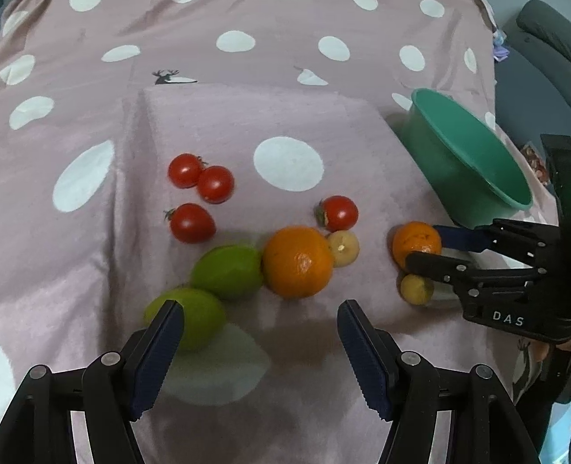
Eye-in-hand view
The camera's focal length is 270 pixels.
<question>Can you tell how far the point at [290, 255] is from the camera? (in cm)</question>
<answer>Along the camera's viewing axis, the point at [290, 255] is 15.5 cm out.</answer>
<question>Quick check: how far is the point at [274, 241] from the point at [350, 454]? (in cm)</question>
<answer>The point at [274, 241] and the point at [350, 454] are 13.5 cm apart.</answer>
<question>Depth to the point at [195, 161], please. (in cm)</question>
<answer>Relative to the camera, the point at [195, 161] sits at a depth of 20.0 cm.</answer>
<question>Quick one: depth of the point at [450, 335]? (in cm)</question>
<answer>The point at [450, 335] sits 15.9 cm from the camera.</answer>
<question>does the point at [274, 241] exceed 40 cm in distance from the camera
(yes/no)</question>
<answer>no</answer>
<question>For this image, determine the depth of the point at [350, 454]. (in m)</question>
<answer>The distance from the camera to the point at [350, 454] is 0.112 m.</answer>
